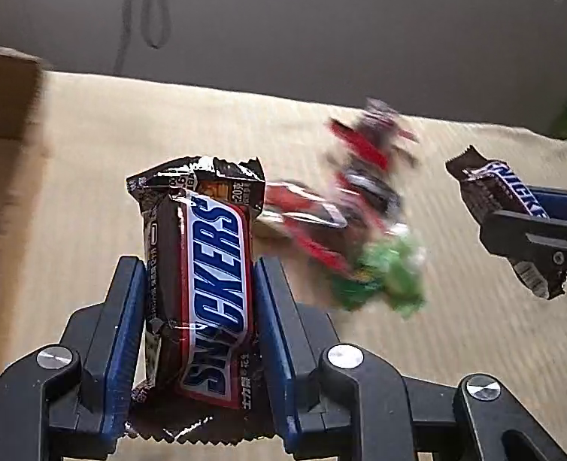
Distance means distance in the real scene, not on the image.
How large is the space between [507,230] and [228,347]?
0.406 feet

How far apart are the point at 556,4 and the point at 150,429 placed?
3.032 feet

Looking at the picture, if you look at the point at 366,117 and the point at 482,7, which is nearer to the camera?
the point at 366,117

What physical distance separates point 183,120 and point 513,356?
284mm

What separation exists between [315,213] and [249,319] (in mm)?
155

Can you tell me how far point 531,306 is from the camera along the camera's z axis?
306 millimetres

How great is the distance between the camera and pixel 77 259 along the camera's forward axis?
227 mm

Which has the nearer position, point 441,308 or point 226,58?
point 441,308

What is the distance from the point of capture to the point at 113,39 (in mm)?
601

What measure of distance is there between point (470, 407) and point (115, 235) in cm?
21.3

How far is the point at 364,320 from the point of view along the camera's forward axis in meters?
0.261

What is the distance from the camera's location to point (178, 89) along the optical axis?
34.1 cm

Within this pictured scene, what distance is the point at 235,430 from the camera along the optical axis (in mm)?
108

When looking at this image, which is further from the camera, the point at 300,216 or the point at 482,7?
the point at 482,7

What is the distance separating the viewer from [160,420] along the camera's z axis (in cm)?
10.5

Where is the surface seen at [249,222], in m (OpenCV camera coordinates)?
(-0.009, -0.002, 0.127)

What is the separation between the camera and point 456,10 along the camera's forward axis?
66.9 centimetres

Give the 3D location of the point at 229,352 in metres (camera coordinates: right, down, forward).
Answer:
(-0.012, 0.030, 0.109)

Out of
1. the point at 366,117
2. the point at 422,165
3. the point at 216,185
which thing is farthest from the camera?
the point at 422,165

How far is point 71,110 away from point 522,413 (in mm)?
315

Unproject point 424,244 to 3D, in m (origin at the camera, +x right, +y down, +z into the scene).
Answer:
(0.100, 0.012, 0.317)

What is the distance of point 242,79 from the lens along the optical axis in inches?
27.35

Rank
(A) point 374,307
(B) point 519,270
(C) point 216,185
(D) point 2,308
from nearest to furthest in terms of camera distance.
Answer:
(C) point 216,185
(D) point 2,308
(B) point 519,270
(A) point 374,307
